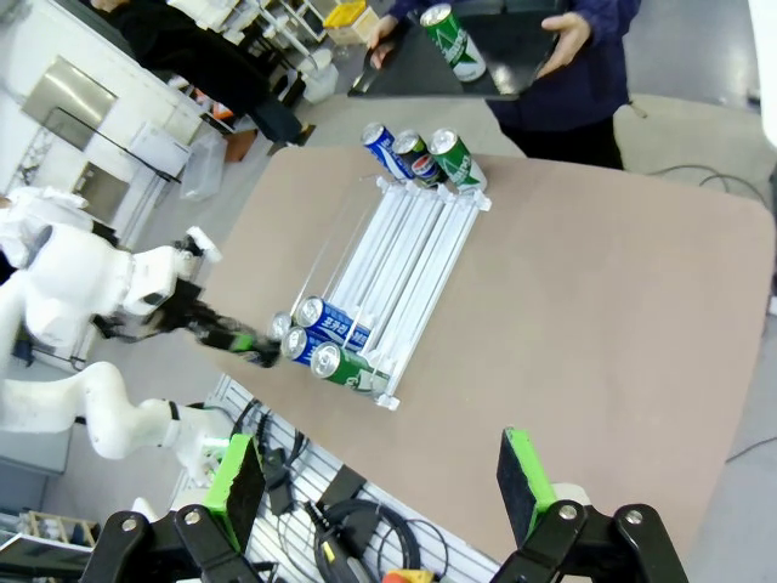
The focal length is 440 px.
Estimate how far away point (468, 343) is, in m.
0.657
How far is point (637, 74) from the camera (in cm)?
161.6
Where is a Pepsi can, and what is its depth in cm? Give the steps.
Pixel: (376, 139)
Opposite edges: (365, 126), (413, 177)
Span in pixels = √((413 - 365)² + (177 - 126)²) = 70 px
Real span ≈ 13.1 cm
Depth = focal length · real span / span in pixels = 440 · 13.1 / 70 = 82.3 cm
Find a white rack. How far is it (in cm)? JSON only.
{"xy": [390, 273], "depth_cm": 77.7}
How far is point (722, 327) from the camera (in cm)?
45.8
